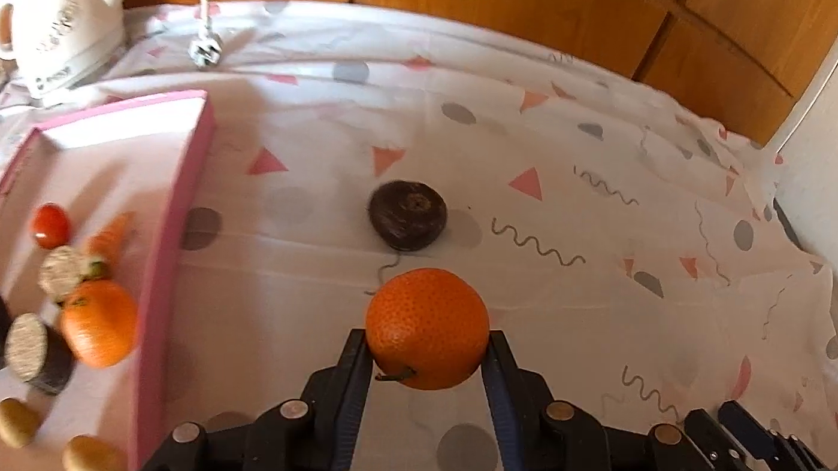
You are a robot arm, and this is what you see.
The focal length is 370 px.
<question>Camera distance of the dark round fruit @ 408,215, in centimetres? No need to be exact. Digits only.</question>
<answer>20</answer>
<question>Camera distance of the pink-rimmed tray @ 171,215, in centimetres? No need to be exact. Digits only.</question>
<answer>15</answer>
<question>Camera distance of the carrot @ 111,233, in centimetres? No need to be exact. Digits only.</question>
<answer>14</answer>
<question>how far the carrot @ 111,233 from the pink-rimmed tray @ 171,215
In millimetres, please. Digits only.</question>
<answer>42</answer>
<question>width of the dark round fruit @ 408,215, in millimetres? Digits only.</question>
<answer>43</answer>
